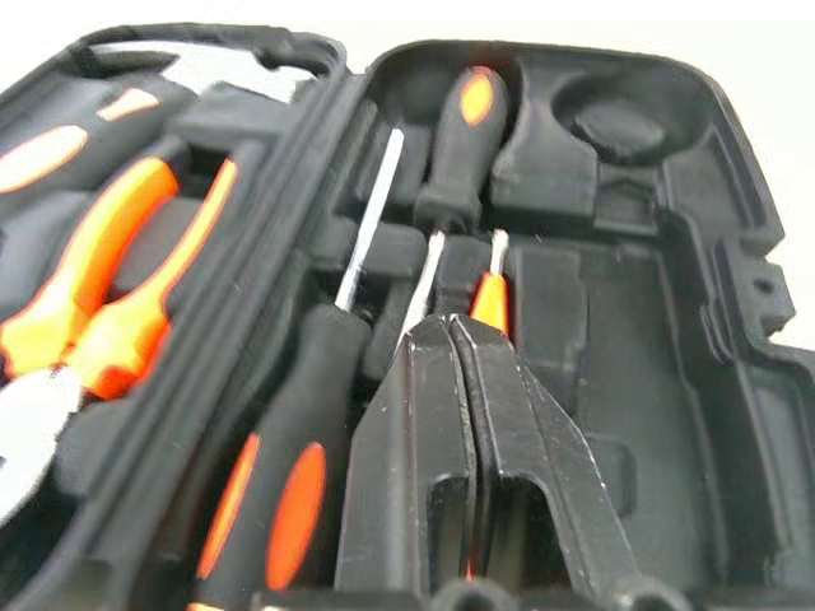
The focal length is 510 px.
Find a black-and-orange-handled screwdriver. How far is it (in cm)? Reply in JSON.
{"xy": [476, 105], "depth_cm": 19.2}
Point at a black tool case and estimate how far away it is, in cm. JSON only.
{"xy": [638, 452], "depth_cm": 13.0}
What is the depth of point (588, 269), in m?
0.167
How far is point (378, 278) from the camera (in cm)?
14.8
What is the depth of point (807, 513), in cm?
10.2
